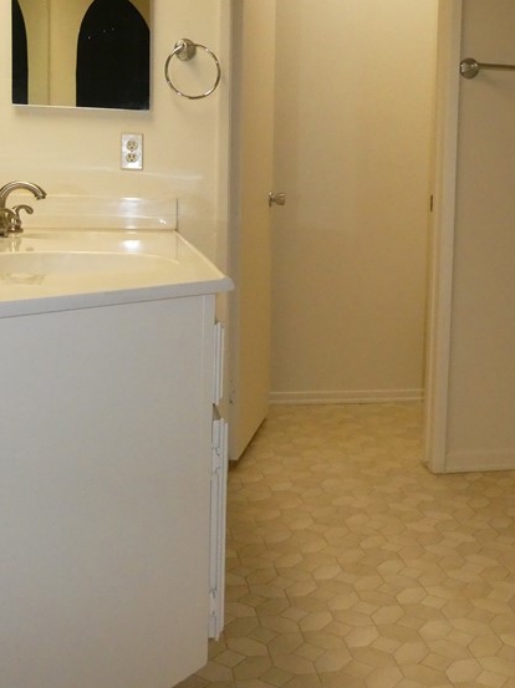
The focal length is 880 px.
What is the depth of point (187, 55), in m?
2.725
